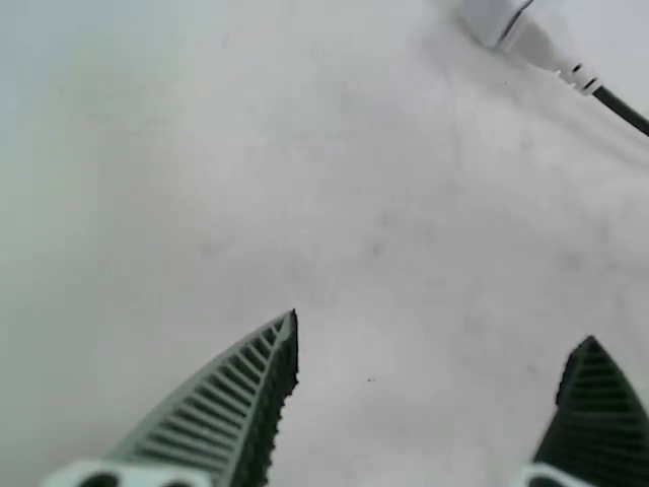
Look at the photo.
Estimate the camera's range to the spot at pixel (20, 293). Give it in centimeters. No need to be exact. roughly 19 cm
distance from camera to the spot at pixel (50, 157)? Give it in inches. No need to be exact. roughly 8 in
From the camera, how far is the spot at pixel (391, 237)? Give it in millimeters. roughly 178 mm
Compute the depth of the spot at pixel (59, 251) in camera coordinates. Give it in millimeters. roughly 193 mm
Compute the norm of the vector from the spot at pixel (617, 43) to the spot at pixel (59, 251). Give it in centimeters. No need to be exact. roughly 24 cm
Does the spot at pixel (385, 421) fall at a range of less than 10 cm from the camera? nope
